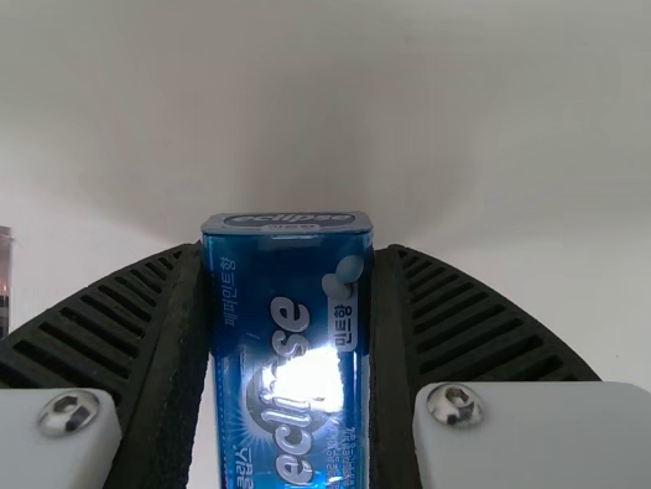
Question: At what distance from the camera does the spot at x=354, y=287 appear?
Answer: 10.8 centimeters

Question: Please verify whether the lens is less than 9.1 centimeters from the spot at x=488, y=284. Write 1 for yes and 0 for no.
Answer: 0

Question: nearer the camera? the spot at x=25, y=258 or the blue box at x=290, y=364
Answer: the blue box at x=290, y=364

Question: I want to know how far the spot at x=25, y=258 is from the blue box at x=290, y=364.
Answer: 9.8 centimeters

